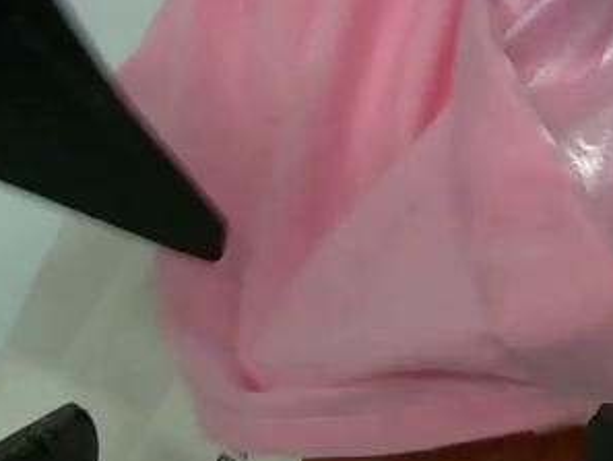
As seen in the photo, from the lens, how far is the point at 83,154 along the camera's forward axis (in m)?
0.171

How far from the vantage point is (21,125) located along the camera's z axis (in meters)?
0.171

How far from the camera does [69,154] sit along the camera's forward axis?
0.172 m

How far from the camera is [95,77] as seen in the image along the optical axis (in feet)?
0.538

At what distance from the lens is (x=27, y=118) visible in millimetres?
169

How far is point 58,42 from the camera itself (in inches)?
6.23
